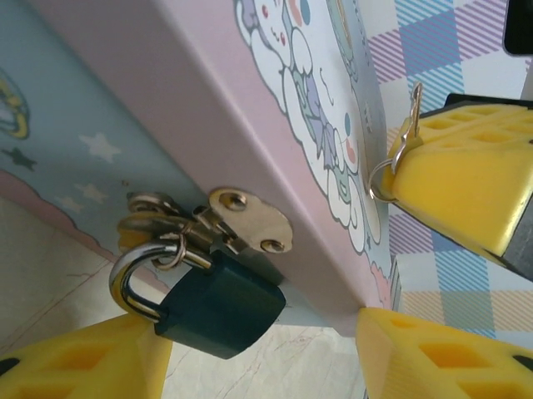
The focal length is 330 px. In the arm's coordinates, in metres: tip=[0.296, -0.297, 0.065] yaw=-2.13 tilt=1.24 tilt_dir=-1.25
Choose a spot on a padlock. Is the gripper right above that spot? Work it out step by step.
Padlock: pixel (218, 304)
Where the gripper would land: (145, 324)
Error right in the image ≈ -0.025 m (as if seen from straight overhead; perspective puts the point's pixel right of the landing spot)
Error up in the image ≈ 0.004 m
Image right, in the arm's axes = (cos(yaw), sin(yaw)) = (cos(-2.13), sin(-2.13)) = (-0.531, -0.848)
Image up, in the arm's axes = (-sin(yaw), cos(yaw)) = (0.848, -0.531)
Move = error right × image right + error up × image up = -0.025 × (-0.531, -0.848) + 0.004 × (0.848, -0.531) = (0.017, 0.019) m
New position = tip + move = (0.296, -0.297) + (0.017, 0.019) = (0.313, -0.278) m
Length of the move = √(0.017² + 0.019²) = 0.025 m
Lined up (within 0.02 m)? 0.025 ≥ 0.02, so no
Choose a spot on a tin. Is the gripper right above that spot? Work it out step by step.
Tin: pixel (150, 99)
Where the gripper would land: (145, 324)
Error right in the image ≈ -0.062 m
Error up in the image ≈ 0.031 m
Image right, in the arm's axes = (cos(yaw), sin(yaw)) = (cos(-2.13), sin(-2.13)) = (-0.531, -0.848)
Image up, in the arm's axes = (-sin(yaw), cos(yaw)) = (0.848, -0.531)
Move = error right × image right + error up × image up = -0.062 × (-0.531, -0.848) + 0.031 × (0.848, -0.531) = (0.059, 0.036) m
New position = tip + move = (0.296, -0.297) + (0.059, 0.036) = (0.355, -0.261) m
Length of the move = √(0.059² + 0.036²) = 0.069 m
Lined up (within 0.02 m)? 0.069 ≥ 0.02, so no
